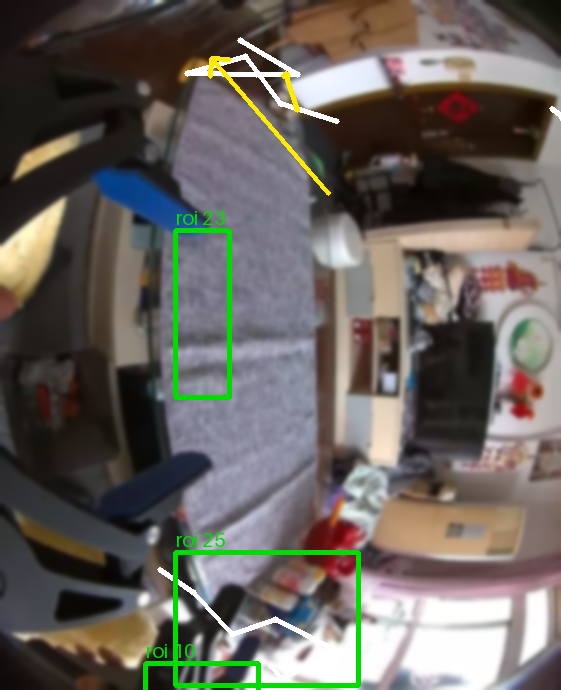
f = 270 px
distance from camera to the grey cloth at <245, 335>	410 mm
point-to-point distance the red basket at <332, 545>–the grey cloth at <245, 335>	574 mm
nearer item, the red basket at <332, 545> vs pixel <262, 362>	Pixel <262, 362>
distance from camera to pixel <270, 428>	468 mm
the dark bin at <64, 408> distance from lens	416 mm
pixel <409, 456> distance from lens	1698 mm
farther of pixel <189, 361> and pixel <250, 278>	Pixel <250, 278>
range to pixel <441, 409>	1687 mm
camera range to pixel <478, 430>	1539 mm
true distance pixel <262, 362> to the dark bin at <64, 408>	448 mm
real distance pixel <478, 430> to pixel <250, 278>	2038 mm
